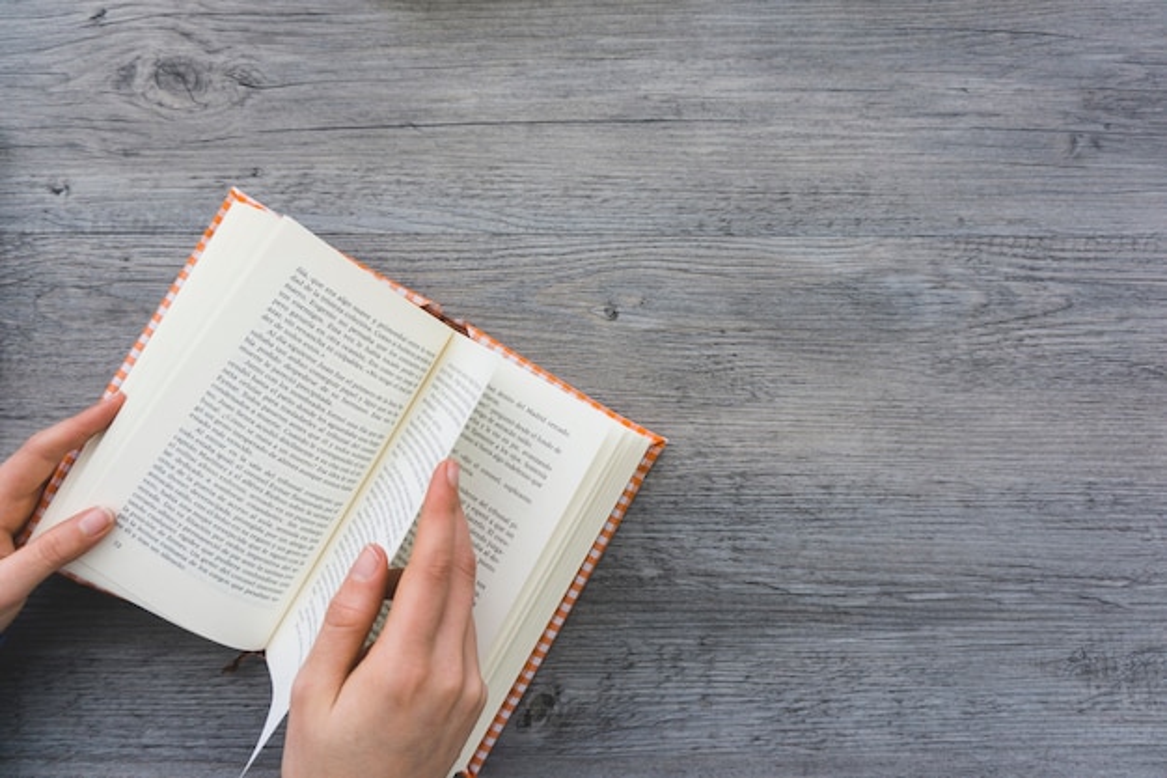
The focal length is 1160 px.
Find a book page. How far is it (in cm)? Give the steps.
Position in the image: (252, 437)
Endpoints: (144, 605), (360, 269)
Apparent span = √((360 − 144)² + (605 − 269)²) = 399 px
Actual span ≈ 19.3 cm
Depth = focal length × actual span ÷ apparent span = 1160 × 19.3 ÷ 399 = 56.1 cm
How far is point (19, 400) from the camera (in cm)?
62.8
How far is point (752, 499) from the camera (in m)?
0.633
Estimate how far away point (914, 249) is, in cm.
64.3
